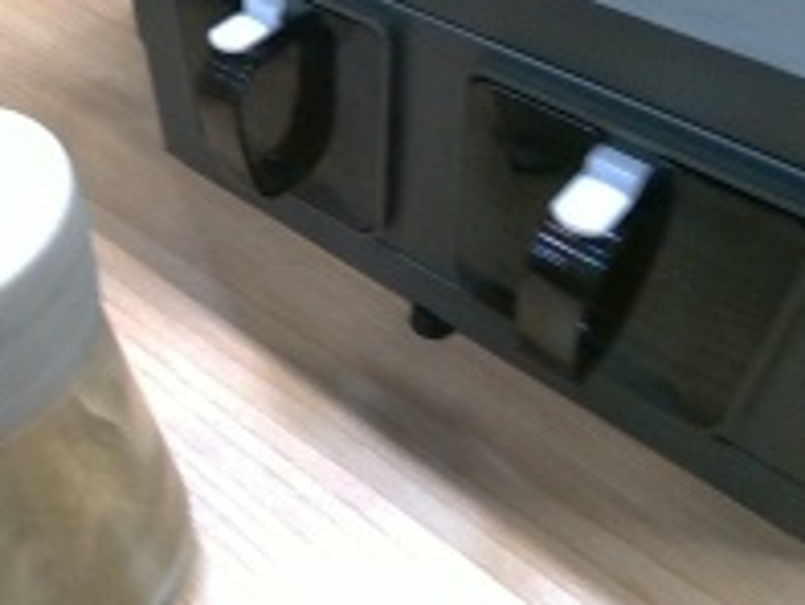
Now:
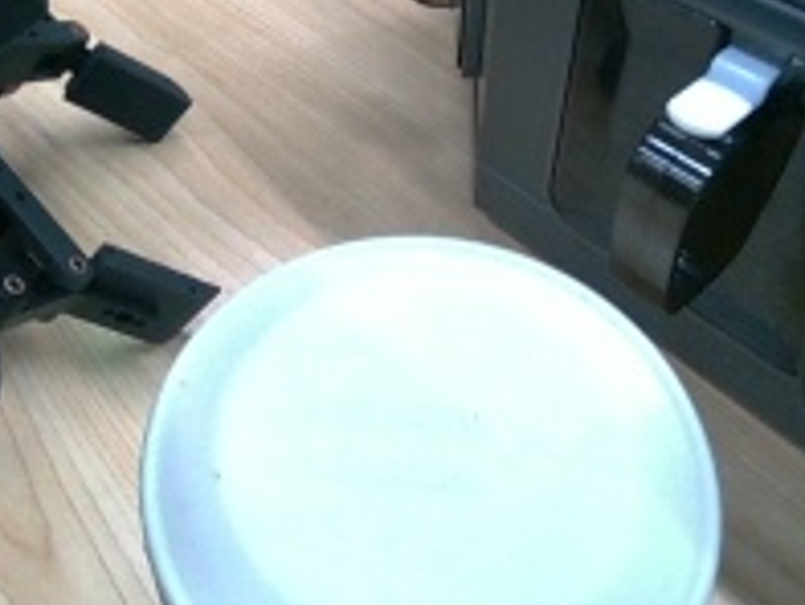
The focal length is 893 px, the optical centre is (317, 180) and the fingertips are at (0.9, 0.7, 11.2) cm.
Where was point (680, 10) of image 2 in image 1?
out of view
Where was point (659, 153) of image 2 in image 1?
[219, 71]
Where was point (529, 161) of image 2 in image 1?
[179, 104]
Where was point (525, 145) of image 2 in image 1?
[173, 91]
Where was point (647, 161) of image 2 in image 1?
[211, 78]
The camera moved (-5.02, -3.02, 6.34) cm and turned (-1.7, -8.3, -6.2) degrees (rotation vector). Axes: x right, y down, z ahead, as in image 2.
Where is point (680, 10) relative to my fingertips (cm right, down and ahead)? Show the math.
Same point in image 1: out of view, so can't triangulate
Depth by eye ≈ 17.0 cm
Right of the camera = (x − centre x) × depth ÷ focal length = (680 − 317) × 17.0 ÷ 893 = 6.9 cm
Down from the camera = (y − centre y) × depth ÷ focal length = (10 − 180) × 17.0 ÷ 893 = -3.2 cm
From the fingertips = (right, down, depth) − fingertips = (6.9, -3.2, 17.0) − (0.9, 0.7, 11.2) = (6.0, -3.9, 5.8) cm
Between the fingers? no
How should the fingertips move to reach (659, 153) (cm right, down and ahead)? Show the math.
Same point in image 1: (219, 71)
Lens distortion: small
With the camera's turn undone = (219, 71) rotated by (1.7, 8.3, 6.2) degrees = (362, 42)
Parallax in x = 362 − 659 = -297 px
Pixels from centre = 362 − 317 = 45 px
Depth = (focal length × move right − pixels from centre × move ahead) ÷ parallax = (893 × (-5.02) − 45 × 6.34) ÷ (-297) = (-4482.86 − 285.3) ÷ (-297) = -4768.16 ÷ (-297) = 16.1 cm
Right of the camera = (x − centre x) × depth ÷ focal length = (659 − 317) × 16.1 ÷ 893 = 6.2 cm
Down from the camera = (y − centre y) × depth ÷ focal length = (153 − 180) × 16.1 ÷ 893 = -0.5 cm
From the fingertips = (right, down, depth) − fingertips = (6.2, -0.5, 16.1) − (0.9, 0.7, 11.2) = (5.3, -1.2, 4.9) cm
Between the fingers? no
